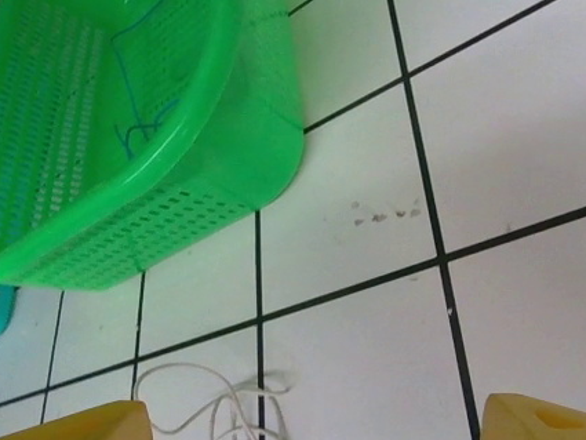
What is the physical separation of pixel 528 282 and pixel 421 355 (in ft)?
0.162

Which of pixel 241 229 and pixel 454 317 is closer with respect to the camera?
pixel 454 317

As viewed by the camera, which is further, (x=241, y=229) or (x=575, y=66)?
(x=241, y=229)

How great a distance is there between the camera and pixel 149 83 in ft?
1.441

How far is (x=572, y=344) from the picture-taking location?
17.8 cm

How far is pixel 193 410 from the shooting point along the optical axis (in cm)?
28.0

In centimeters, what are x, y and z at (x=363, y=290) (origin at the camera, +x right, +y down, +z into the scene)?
(3.1, 3.1, 24.0)

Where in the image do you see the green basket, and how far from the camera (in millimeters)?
(248, 153), 256 millimeters

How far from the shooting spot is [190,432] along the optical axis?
0.275 meters

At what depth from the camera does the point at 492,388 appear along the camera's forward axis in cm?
18.9

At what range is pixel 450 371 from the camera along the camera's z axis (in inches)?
7.93

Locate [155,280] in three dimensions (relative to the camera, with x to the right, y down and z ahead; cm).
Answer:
(-8.6, 3.8, 34.2)

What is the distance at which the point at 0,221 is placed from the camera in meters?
0.364

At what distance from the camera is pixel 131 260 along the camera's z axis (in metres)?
0.320

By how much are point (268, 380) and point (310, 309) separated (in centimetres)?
3.9

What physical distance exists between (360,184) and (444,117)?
49mm

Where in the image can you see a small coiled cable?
(240, 420)

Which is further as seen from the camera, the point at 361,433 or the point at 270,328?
the point at 270,328
